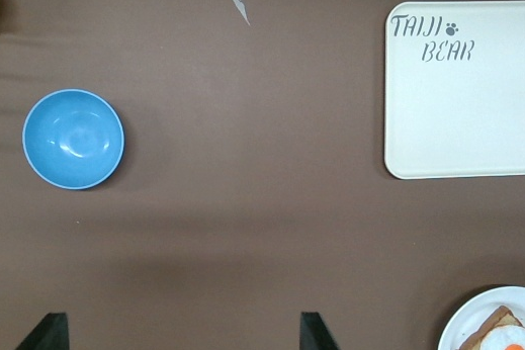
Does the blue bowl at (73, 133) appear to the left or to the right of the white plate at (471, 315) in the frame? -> left
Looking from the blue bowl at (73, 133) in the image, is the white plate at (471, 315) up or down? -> down
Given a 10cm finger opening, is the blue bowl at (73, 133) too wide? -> yes
